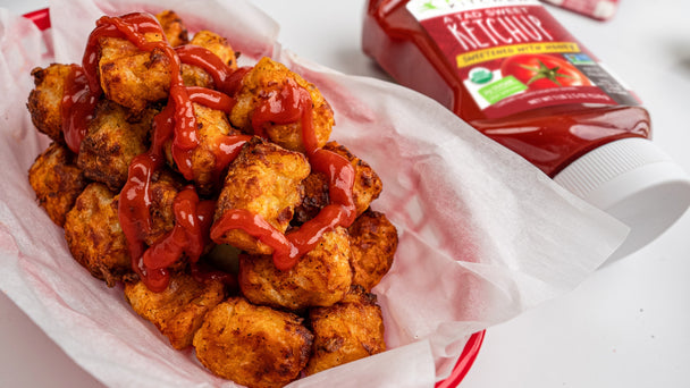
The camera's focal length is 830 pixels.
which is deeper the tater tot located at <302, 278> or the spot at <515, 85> The spot at <515, 85>
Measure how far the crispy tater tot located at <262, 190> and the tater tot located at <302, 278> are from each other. Approx. 2.7 cm
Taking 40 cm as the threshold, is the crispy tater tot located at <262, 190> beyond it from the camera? No
